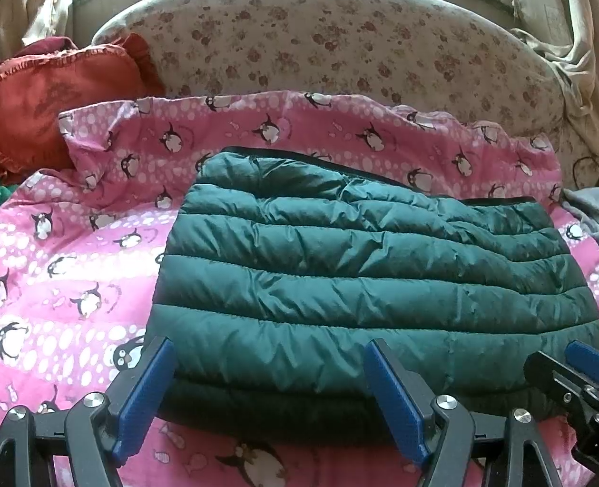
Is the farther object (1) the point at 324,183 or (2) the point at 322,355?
(1) the point at 324,183

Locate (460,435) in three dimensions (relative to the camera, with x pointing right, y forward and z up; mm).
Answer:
(44, 56, -48)

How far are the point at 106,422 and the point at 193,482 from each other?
0.487 ft

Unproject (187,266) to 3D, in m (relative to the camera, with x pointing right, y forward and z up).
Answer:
(-0.078, 0.195, -0.015)

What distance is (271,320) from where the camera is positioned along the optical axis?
0.572 feet

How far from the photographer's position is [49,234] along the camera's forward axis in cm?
34.3

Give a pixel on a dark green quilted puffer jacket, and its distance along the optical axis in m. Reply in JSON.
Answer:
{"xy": [368, 282], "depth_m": 0.190}

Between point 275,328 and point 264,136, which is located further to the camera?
point 264,136

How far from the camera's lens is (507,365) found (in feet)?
0.491

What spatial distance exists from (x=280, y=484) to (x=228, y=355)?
106mm

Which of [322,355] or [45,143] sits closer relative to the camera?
[322,355]

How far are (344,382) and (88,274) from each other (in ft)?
1.080

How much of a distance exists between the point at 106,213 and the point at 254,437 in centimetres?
46.6

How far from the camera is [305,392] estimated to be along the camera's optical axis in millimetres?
145

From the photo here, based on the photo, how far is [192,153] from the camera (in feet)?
1.633

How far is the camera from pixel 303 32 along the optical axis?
1.587 ft

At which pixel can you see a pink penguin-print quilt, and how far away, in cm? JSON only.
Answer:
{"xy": [34, 292], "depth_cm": 26.1}

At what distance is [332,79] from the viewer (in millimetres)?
503

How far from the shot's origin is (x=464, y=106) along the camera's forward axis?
516 millimetres

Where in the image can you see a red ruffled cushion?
(34, 111)

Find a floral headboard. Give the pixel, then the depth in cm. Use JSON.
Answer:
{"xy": [320, 49], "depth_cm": 49.2}
